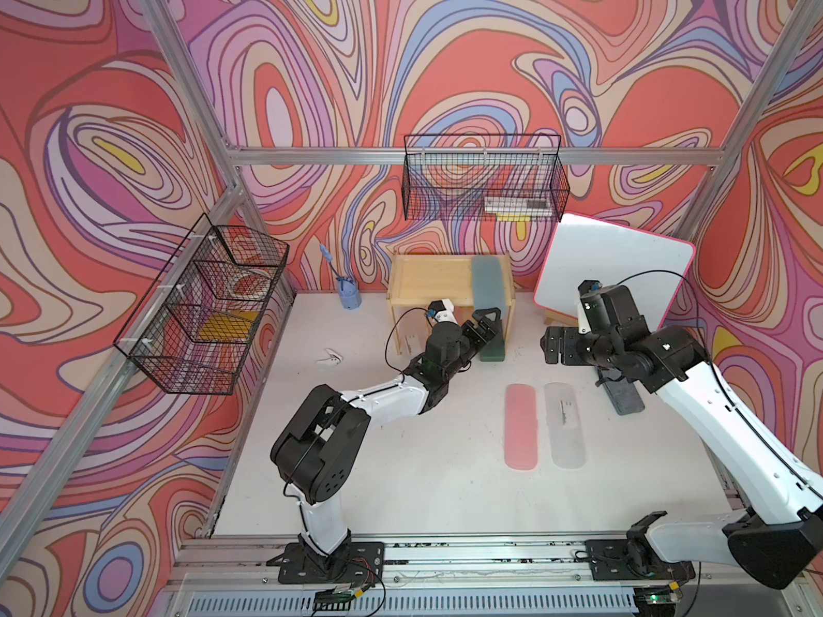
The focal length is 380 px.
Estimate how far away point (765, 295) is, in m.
0.807
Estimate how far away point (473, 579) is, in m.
0.736
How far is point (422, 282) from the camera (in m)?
0.957
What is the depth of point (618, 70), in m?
0.806
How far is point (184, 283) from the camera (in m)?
0.739
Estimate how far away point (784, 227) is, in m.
0.762
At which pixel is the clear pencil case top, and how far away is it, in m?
(566, 433), 0.924 m
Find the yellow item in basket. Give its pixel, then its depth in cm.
(229, 327), 73.2 cm
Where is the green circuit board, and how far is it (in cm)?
(339, 597), 71.5 cm
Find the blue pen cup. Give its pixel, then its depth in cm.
(349, 289), 113.0 cm
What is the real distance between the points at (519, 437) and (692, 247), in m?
0.634
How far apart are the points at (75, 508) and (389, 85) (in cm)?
93.7
